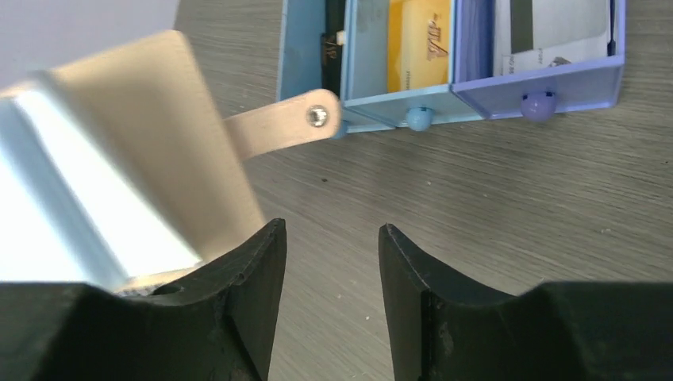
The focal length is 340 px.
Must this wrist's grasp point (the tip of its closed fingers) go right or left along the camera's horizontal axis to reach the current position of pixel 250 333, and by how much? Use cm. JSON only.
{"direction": "left", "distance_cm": 2.0}

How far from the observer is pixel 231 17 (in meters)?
0.463

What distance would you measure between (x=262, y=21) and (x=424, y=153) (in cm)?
28.0

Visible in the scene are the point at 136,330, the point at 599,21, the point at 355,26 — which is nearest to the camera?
the point at 136,330

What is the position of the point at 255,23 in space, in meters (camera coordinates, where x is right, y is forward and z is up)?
(-0.104, 0.429, 0.212)

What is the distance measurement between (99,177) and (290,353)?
11.10 inches

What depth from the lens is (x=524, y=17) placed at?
0.215 meters

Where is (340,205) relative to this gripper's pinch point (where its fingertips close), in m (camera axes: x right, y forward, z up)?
(0.005, 0.181, 0.004)

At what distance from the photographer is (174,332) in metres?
0.050

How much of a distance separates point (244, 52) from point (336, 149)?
209 mm

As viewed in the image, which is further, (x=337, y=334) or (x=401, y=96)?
(x=337, y=334)

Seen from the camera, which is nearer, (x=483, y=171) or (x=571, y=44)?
(x=571, y=44)

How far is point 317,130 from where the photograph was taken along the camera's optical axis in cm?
15.2

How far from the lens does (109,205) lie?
148 mm

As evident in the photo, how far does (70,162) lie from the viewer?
14.3cm

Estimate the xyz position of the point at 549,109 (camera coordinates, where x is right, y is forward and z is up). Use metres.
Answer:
(0.120, 0.193, 0.046)

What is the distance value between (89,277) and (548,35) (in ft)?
0.935

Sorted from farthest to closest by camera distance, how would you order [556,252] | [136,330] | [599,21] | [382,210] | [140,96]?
[382,210] → [556,252] → [599,21] → [140,96] → [136,330]

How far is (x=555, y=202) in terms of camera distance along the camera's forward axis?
0.222 meters

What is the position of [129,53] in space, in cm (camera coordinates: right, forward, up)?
(-8.6, 14.0, 5.7)

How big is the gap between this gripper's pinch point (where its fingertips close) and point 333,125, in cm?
4.5

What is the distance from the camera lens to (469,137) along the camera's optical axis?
0.259m

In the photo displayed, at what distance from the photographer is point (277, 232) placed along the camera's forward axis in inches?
5.05

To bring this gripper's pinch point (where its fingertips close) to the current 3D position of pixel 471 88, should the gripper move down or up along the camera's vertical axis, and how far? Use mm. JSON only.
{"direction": "up", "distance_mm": 73}

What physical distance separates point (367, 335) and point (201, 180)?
21.6 cm

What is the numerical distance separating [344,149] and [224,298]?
0.270 metres

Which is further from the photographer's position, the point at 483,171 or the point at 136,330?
the point at 483,171
